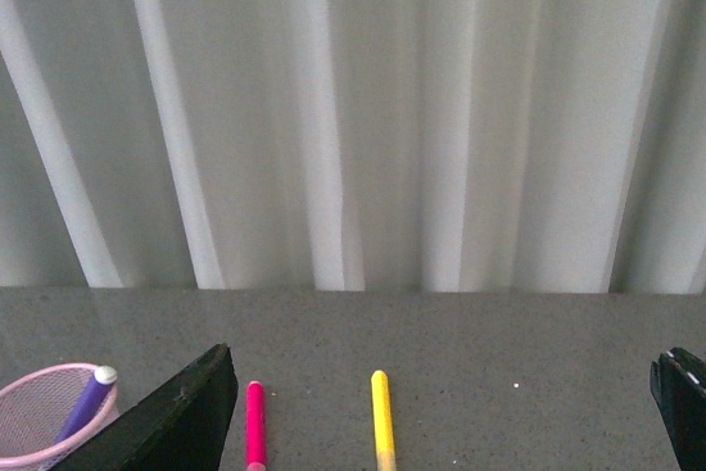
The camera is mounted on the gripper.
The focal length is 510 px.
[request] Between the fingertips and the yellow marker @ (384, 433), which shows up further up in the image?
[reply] the fingertips
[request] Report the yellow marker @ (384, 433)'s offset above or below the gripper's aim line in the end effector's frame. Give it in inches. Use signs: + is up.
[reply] -11.5
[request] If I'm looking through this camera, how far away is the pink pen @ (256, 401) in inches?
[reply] 18.8
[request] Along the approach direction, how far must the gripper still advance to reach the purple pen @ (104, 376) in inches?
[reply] 7.8
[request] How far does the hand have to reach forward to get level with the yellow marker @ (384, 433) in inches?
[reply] 9.0
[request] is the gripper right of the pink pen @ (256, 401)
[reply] yes
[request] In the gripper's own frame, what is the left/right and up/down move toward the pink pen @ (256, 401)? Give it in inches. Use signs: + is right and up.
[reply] (-5.5, -11.6)
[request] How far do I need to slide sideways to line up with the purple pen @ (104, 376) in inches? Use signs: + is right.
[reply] -8.7
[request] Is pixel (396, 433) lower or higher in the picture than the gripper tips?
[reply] lower
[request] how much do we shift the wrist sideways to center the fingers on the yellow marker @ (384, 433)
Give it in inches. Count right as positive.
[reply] -0.7
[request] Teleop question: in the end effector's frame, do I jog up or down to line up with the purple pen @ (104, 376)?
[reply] down
